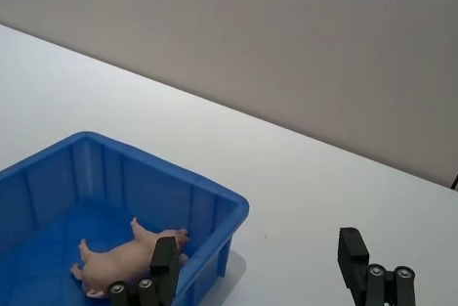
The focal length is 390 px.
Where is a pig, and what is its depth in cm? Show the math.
Position in the image: (126, 262)
Endpoints: (76, 277), (171, 229)
Size in pixels = √((171 − 76)² + (277 − 229)²) = 106 px
Real size ≈ 8.3 cm
Depth = focal length × real size / size in pixels = 390 × 8.3 / 106 = 30.5 cm
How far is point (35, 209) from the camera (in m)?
0.322
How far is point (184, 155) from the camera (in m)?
0.470
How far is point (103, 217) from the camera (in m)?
0.360
